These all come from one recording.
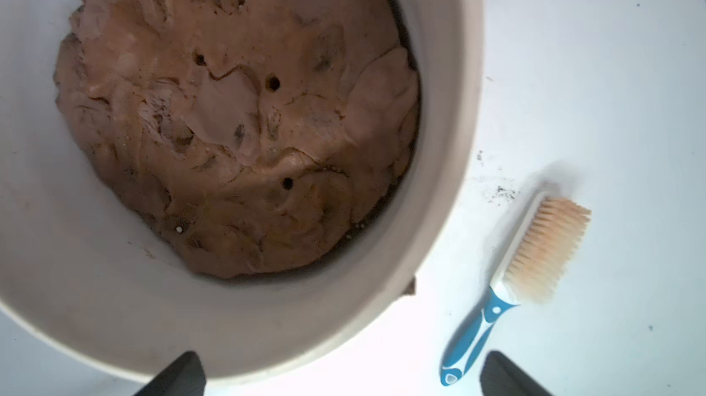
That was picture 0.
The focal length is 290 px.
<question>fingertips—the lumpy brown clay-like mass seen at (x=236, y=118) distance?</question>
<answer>4.7 inches</answer>
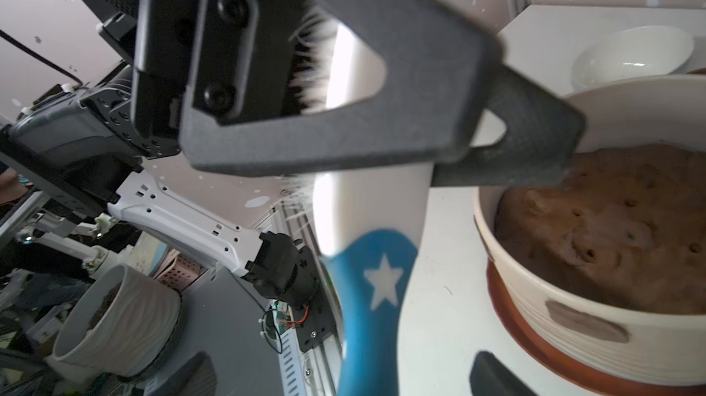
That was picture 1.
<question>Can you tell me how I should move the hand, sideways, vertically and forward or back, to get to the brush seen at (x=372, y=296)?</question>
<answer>0.3 inches right, 1.4 inches up and 0.3 inches back</answer>
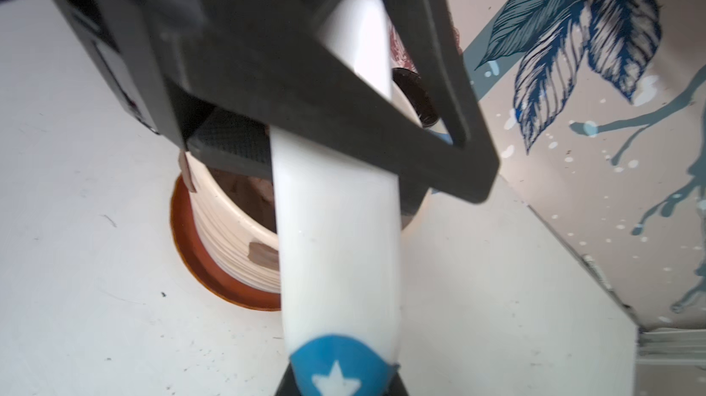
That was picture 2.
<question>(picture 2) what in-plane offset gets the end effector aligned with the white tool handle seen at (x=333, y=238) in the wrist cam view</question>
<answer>0.1 inches left and 2.0 inches up</answer>
